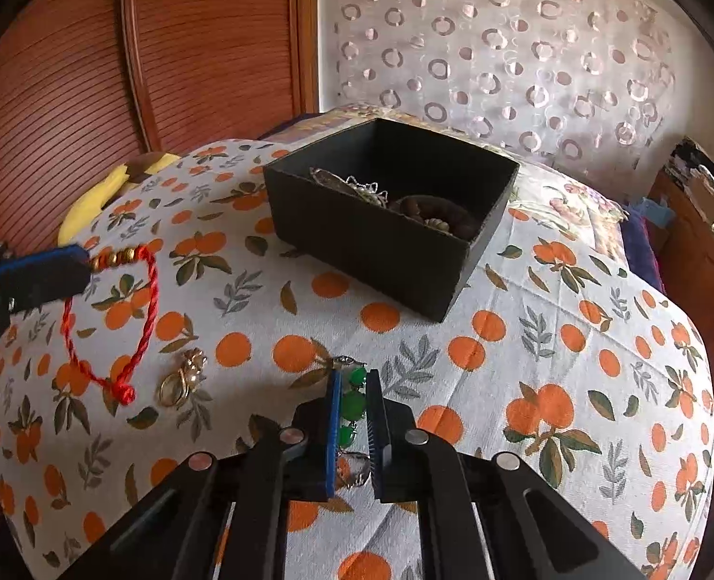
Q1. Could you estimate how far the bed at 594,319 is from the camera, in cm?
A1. Its depth is about 15.8 centimeters.

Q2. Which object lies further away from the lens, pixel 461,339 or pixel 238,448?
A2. Pixel 461,339, by depth.

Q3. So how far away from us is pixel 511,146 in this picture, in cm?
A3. Around 160.5 centimeters.

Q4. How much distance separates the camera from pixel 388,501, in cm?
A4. The depth is 6.4 centimeters.

